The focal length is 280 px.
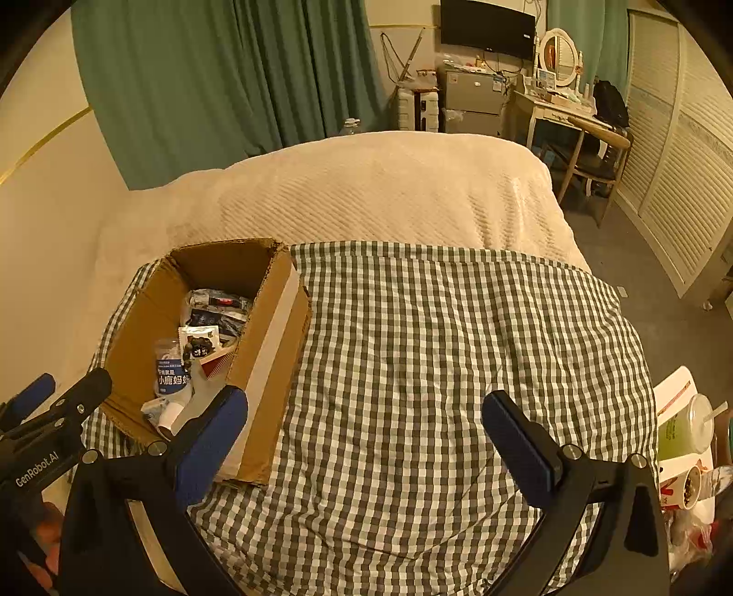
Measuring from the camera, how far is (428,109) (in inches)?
59.57

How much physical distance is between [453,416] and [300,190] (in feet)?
1.672

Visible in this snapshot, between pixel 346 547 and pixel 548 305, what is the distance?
1.455 feet

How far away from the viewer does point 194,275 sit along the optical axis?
0.398 meters

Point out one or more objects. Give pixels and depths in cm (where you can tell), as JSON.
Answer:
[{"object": "drink cup", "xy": [683, 431]}, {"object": "cream blanket", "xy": [367, 184], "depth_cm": 54.2}, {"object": "checked cloth", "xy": [458, 344], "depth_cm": 38.4}]

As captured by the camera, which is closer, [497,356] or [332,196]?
[497,356]

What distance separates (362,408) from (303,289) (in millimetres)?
180

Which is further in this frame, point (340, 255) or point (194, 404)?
point (340, 255)

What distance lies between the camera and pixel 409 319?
41.7 cm

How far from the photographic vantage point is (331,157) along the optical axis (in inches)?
23.14

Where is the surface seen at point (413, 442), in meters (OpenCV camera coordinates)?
(0.058, 0.162, 0.314)

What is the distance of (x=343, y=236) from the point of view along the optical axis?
1.654 ft

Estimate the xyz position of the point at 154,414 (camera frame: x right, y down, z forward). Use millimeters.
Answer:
(-283, 143, 283)

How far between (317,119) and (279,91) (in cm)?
43.0

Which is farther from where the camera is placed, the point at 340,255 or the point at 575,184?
the point at 575,184

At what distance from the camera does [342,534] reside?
0.247 m

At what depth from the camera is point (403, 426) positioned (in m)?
0.329

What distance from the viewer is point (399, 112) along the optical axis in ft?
5.124
